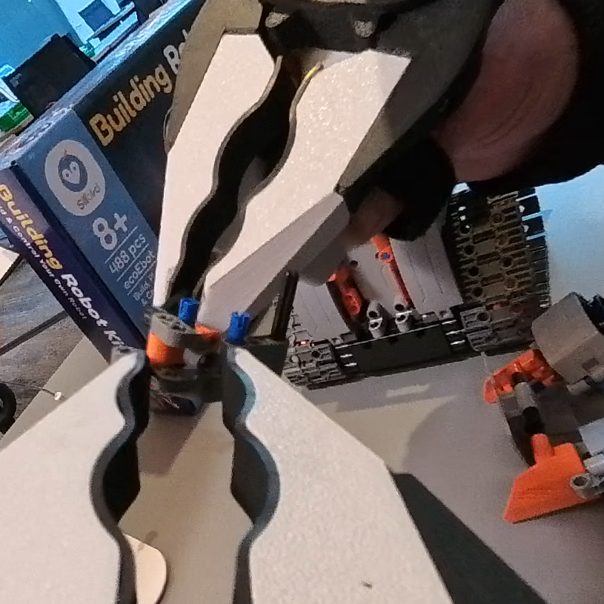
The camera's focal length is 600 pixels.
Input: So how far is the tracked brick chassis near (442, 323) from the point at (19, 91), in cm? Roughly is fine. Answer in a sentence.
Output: distance from the tracked brick chassis near (442, 323) to the point at (19, 91) is roughly 330 cm
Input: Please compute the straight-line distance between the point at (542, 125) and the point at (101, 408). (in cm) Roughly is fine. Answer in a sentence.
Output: The 3D distance between the point at (542, 125) and the point at (101, 408) comes to 20 cm.
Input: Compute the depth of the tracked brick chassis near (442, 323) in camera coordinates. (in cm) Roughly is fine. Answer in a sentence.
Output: The tracked brick chassis near (442, 323) has a depth from the camera of 36 cm.
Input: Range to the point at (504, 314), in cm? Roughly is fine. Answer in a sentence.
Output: From the lens, the point at (504, 314) is about 35 cm away.
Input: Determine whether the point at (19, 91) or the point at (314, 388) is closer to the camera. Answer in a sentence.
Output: Of the point at (19, 91) and the point at (314, 388), the camera is closer to the point at (314, 388).
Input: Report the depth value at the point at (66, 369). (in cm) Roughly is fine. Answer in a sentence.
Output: The camera sees the point at (66, 369) at a depth of 64 cm.
